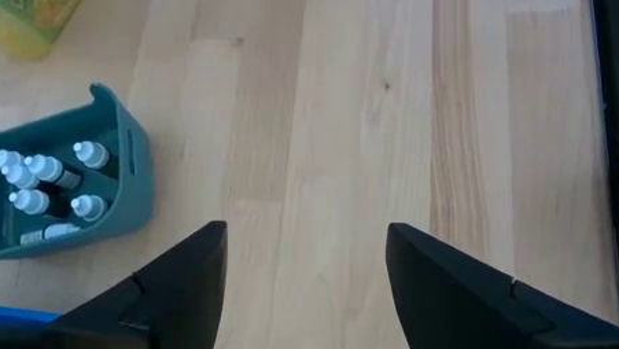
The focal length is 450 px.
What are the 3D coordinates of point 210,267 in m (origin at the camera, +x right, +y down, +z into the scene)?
(-0.019, 0.018, 0.084)

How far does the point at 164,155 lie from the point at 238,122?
0.063 metres

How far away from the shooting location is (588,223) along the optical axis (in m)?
0.270

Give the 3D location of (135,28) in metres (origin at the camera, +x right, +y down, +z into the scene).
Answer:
(-0.153, -0.128, 0.371)

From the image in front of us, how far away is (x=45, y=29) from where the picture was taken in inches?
14.43

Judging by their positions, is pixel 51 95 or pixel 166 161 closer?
pixel 166 161

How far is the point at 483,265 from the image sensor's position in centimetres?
8.5

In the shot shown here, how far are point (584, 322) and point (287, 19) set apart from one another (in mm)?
317

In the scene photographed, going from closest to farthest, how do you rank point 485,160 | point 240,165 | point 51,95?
point 485,160 → point 240,165 → point 51,95

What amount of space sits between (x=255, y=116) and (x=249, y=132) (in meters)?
0.014

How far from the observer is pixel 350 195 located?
0.297 m

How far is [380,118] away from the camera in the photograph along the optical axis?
308 mm

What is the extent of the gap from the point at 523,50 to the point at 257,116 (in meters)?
0.184

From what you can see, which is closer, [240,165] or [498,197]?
[498,197]

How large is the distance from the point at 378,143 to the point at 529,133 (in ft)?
0.300

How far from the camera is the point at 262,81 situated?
0.333 meters

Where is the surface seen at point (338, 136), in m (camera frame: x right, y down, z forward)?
(0.019, -0.026, 0.310)

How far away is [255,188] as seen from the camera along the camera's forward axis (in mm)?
310

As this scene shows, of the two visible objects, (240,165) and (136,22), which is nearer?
(240,165)

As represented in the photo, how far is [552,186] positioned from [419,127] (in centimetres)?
8.5

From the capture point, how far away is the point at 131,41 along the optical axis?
1.207ft

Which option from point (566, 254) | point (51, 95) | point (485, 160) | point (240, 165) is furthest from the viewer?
point (51, 95)

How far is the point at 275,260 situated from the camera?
293 millimetres
